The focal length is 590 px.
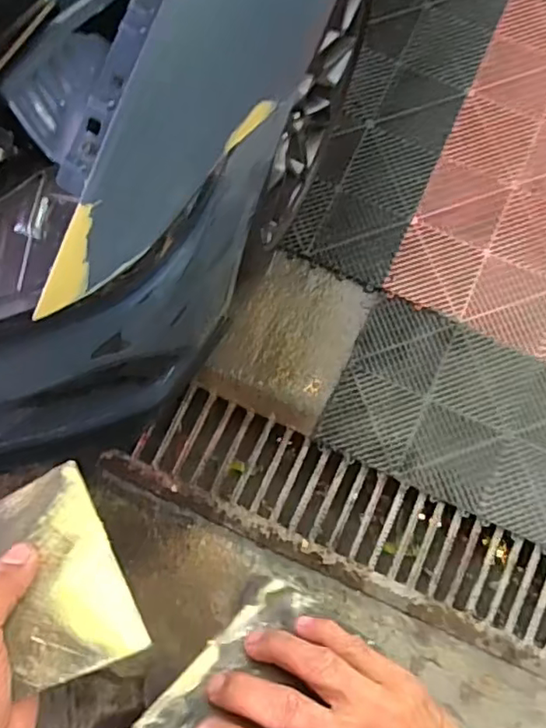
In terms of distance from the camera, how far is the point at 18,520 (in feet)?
1.166

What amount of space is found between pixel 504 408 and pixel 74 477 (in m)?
1.198

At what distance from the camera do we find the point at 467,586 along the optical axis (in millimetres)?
1311

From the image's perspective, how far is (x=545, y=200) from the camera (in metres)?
1.549

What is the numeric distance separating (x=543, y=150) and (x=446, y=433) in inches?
31.98

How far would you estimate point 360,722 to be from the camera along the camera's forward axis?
299mm

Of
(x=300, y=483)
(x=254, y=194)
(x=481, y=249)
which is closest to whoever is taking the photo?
(x=254, y=194)

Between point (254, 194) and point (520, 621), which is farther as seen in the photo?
point (520, 621)

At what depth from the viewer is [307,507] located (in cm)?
133.4

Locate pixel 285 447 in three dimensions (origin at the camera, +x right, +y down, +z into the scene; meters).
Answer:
(0.029, 0.194, 1.355)

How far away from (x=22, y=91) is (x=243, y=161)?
266 mm

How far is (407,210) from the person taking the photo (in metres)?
1.517

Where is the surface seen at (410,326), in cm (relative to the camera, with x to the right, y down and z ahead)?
(32.9, -8.8, 143.0)

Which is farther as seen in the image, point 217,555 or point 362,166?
point 362,166

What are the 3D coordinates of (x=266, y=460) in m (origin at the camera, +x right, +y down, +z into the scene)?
(-0.016, 0.225, 1.359)

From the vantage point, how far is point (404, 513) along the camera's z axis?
1.337 meters

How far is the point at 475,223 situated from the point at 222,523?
97.3 centimetres

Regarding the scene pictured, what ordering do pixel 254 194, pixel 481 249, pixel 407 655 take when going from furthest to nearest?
pixel 481 249
pixel 407 655
pixel 254 194

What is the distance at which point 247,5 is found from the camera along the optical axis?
688 millimetres

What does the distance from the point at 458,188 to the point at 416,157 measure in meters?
0.137

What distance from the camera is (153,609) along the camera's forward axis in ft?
4.014

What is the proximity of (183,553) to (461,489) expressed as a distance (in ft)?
2.099

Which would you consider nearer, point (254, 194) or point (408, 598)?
point (254, 194)
